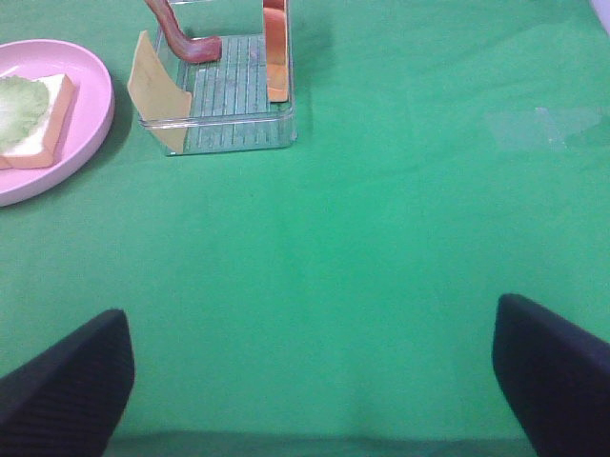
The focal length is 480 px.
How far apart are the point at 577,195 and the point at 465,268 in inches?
4.59

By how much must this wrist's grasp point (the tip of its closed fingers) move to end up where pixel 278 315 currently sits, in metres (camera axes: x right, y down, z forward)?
(-0.019, 0.045, 0.225)

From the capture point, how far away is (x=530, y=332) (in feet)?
0.34

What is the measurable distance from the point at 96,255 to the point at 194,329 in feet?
0.36

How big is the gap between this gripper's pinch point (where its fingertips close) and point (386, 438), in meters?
0.21

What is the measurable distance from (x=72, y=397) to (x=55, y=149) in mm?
410

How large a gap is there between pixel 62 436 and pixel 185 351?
257 millimetres

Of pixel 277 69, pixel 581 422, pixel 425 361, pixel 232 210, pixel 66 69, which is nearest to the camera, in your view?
pixel 581 422

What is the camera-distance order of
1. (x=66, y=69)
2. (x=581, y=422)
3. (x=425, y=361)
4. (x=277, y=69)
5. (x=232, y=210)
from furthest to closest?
(x=66, y=69) → (x=277, y=69) → (x=232, y=210) → (x=425, y=361) → (x=581, y=422)

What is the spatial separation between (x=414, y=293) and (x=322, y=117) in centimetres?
19.4

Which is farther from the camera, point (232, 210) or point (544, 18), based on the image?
point (544, 18)

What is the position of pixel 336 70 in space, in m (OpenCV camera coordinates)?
(0.033, -0.144, 0.490)

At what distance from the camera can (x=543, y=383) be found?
0.325ft

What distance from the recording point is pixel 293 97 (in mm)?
444

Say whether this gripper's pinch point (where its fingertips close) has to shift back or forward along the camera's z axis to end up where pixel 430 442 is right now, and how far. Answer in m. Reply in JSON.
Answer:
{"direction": "forward", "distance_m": 0.175}

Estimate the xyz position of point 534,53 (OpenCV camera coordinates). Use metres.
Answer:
(0.230, -0.158, 0.484)

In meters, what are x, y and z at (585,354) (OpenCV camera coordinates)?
(0.051, 0.026, 0.087)

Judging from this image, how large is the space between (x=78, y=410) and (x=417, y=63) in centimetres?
46.4

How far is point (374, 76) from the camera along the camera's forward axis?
18.92 inches

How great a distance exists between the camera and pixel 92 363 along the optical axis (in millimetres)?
100

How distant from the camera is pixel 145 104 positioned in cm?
40.5

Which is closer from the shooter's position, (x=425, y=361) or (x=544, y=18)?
(x=425, y=361)

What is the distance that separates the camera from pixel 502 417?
300 mm

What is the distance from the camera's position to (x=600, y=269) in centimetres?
35.0

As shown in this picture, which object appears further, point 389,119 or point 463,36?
point 463,36

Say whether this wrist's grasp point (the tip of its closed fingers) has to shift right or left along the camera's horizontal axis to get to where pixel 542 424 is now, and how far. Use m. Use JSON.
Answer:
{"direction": "right", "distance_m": 0.050}

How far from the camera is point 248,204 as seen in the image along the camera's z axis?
40.3cm
